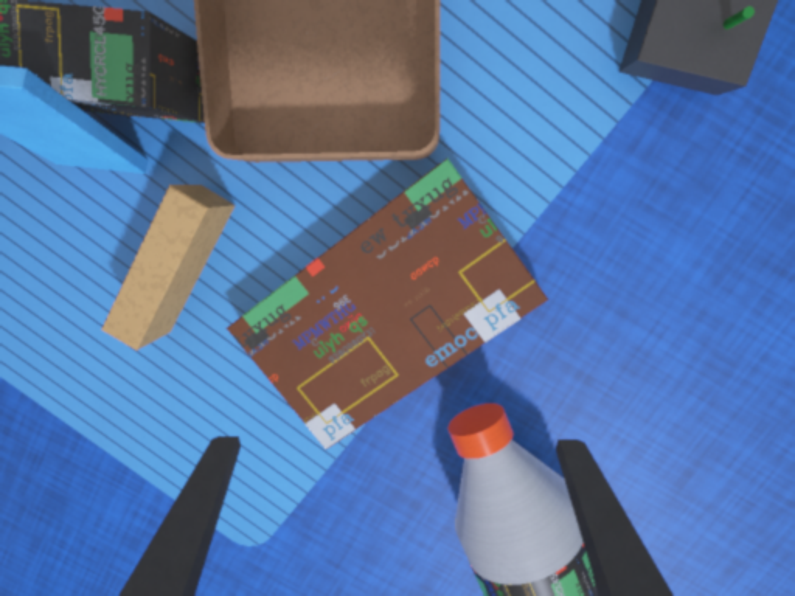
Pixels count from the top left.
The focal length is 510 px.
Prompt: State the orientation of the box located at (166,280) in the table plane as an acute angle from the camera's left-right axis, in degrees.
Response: 59

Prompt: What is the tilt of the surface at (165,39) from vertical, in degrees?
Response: 0

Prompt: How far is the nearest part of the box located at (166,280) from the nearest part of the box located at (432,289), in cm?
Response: 3.1

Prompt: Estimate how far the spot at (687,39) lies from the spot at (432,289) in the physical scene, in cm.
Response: 15.7

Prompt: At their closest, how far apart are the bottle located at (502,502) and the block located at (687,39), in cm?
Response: 17.2

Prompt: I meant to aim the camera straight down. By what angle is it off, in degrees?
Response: 13

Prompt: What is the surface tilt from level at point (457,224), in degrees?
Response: 0

